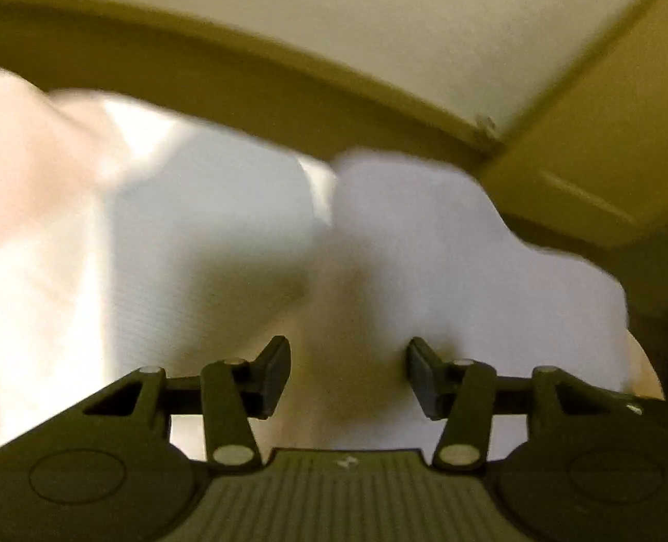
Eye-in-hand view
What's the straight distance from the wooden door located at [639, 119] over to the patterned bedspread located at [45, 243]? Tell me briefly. Approximately 1054 millimetres.
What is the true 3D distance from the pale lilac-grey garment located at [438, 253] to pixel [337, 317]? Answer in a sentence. They're about 67 millimetres apart.
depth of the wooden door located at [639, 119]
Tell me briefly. Maybe 658 millimetres.
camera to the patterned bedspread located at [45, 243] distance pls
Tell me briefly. Depth: 131 millimetres.
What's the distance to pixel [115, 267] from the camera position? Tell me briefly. Roughly 151 millimetres from the viewpoint.
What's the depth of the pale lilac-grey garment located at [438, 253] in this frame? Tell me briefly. 204 millimetres or so.
